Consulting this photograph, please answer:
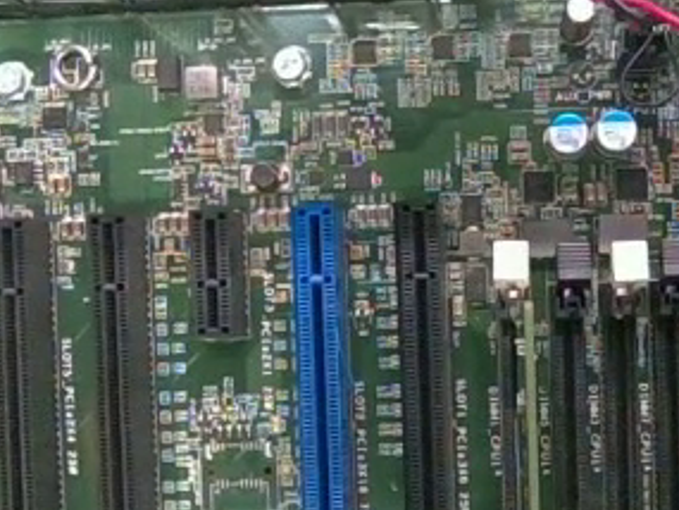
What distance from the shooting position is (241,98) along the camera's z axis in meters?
0.202

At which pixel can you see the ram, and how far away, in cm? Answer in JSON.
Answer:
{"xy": [525, 461], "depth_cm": 18.5}

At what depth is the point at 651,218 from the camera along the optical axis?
0.605 feet

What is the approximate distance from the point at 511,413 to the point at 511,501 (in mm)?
18

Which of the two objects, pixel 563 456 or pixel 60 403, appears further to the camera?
pixel 60 403

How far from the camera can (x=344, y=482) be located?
190mm

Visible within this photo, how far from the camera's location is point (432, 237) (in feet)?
0.627

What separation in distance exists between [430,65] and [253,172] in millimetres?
42

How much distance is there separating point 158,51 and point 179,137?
1.8 cm

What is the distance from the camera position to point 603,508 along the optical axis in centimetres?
18.1

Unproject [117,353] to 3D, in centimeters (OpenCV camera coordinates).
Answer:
(-4.5, 2.1, 20.3)

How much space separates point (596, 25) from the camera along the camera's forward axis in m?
0.188

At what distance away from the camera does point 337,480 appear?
18.9 centimetres

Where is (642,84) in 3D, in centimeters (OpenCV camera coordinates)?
(6.1, -3.5, 18.6)

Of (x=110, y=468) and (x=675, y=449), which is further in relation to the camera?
(x=110, y=468)

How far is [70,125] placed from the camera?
208 millimetres

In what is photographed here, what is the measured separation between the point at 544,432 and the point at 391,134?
68 millimetres
